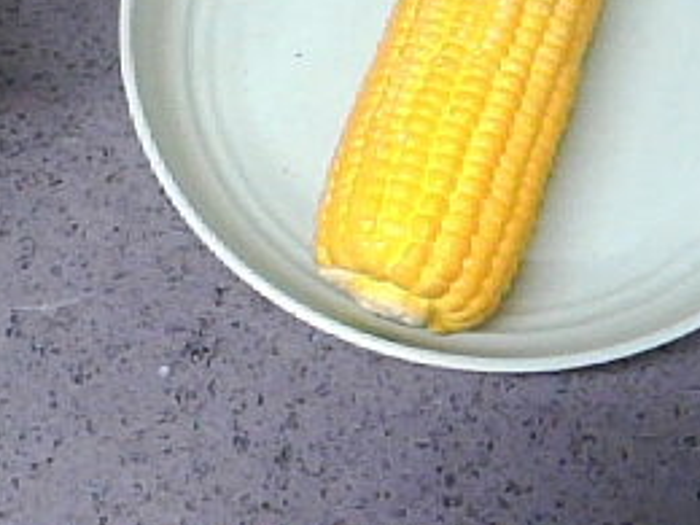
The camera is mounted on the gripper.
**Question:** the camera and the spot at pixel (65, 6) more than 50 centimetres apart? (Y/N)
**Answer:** N

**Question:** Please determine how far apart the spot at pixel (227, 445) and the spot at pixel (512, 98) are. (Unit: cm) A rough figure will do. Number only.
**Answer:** 11

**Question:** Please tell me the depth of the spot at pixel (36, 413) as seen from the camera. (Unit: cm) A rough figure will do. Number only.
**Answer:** 35

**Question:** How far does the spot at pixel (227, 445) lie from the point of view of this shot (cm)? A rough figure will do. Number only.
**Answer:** 34

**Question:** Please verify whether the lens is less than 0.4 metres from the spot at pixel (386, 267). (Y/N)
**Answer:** Y

